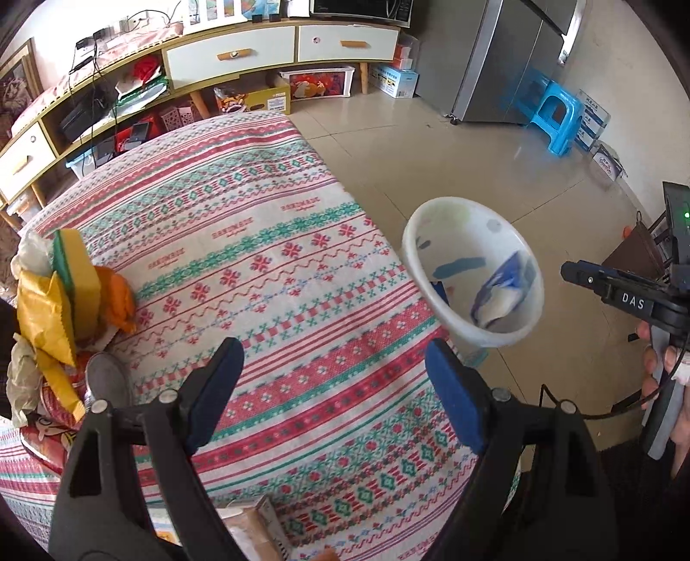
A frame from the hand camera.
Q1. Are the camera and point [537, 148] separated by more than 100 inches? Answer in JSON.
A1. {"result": false}

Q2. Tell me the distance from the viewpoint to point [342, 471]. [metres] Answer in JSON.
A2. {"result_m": 0.139}

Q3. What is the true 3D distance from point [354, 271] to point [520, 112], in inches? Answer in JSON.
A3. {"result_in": 67.7}

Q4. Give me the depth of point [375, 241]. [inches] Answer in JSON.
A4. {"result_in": 9.6}

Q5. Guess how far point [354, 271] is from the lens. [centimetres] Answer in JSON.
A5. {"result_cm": 22.3}

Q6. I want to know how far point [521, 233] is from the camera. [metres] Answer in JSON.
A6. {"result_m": 0.725}

